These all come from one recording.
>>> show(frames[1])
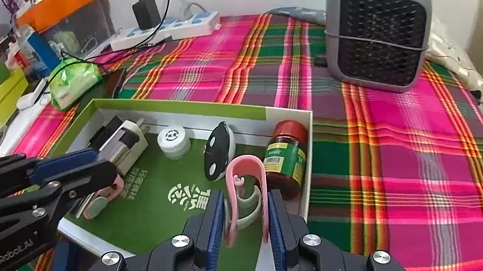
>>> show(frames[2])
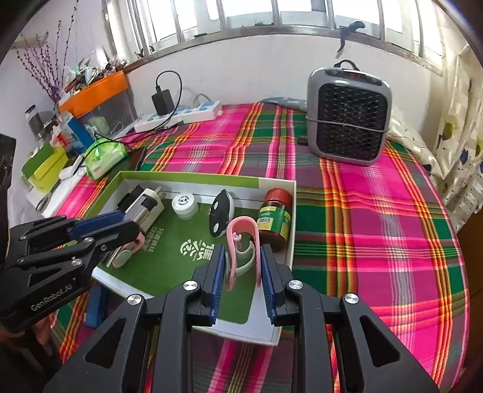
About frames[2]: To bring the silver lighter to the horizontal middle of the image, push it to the right.
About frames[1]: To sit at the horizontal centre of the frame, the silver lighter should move right.
